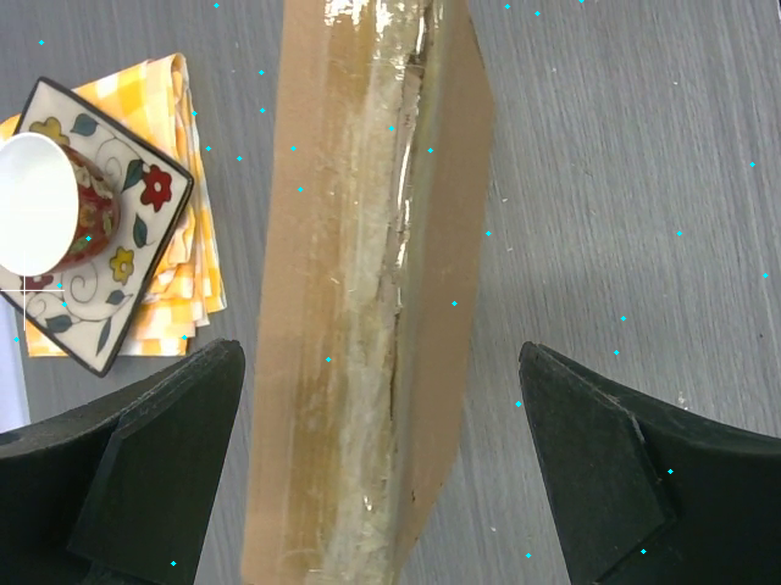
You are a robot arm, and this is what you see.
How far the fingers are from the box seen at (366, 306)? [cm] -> 3.1 centimetres
